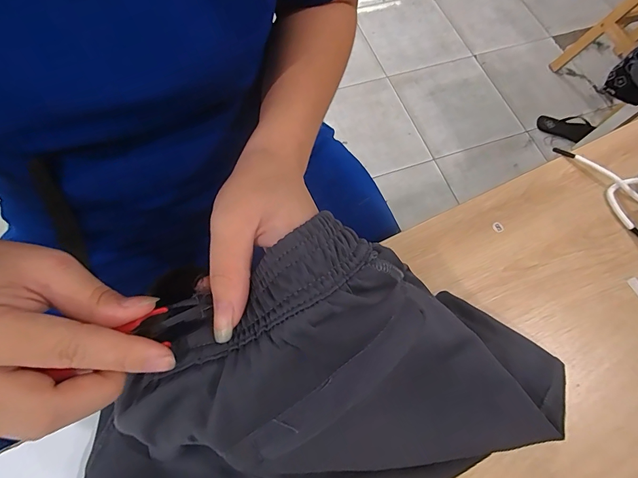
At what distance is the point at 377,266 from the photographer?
195mm

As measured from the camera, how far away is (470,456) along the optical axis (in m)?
0.291

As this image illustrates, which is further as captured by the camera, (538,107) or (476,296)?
(538,107)

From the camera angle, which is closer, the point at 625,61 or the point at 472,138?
the point at 625,61

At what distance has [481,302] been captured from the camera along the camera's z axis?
360 millimetres

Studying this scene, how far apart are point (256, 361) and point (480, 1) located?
201.5 cm

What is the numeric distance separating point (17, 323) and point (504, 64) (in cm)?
180.5

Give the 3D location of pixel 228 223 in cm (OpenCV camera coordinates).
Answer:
(-4.8, -0.9, 19.5)

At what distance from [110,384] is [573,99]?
183.4 centimetres

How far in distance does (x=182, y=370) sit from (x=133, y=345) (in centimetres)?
2.7

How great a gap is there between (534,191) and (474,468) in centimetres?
27.8

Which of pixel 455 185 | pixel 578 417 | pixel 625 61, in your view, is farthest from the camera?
pixel 455 185

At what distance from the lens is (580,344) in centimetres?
35.3

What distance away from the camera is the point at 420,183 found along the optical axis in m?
1.278

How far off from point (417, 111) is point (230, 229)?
134.8cm

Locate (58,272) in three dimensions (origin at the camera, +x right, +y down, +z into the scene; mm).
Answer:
(-131, 16, 183)

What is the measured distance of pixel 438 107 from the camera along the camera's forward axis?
138.9 cm

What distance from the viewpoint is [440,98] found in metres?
1.403

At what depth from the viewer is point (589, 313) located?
0.366m

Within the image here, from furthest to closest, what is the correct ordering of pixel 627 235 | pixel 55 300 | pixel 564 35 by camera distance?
pixel 564 35 > pixel 627 235 > pixel 55 300

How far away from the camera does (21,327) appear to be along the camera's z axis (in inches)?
6.15

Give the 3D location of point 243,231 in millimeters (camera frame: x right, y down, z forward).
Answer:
(-40, -5, 194)

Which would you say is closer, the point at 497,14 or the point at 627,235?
the point at 627,235
